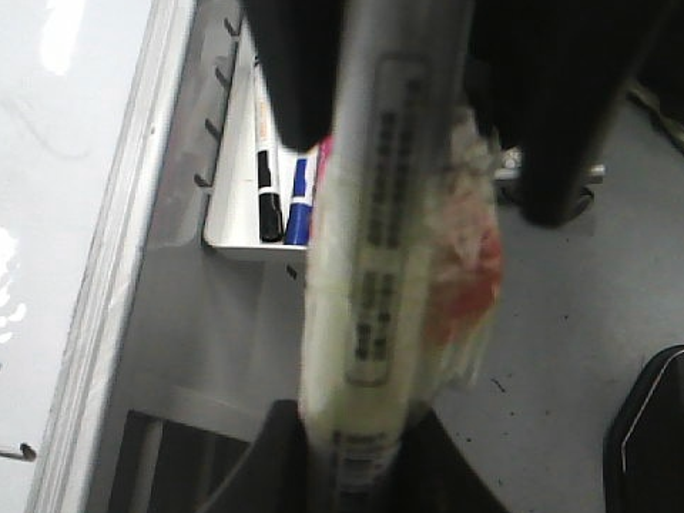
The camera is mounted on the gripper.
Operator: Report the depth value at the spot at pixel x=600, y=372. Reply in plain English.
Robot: The camera's distance to the spot at pixel x=600, y=372 comes out to 100.9 centimetres.
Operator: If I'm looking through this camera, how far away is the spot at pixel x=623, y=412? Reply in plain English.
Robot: The camera is separated from the spot at pixel x=623, y=412 by 92.2 centimetres.
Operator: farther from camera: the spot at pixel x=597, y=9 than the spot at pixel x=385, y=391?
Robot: no
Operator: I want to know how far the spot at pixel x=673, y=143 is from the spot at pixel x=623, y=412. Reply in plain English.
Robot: The direct distance between the spot at pixel x=673, y=143 and the spot at pixel x=623, y=412 works out to 45.4 centimetres.
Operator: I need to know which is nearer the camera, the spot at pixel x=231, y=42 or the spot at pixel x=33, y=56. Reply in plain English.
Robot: In this photo, of the spot at pixel x=231, y=42 and the spot at pixel x=33, y=56, the one closer to the camera is the spot at pixel x=33, y=56.
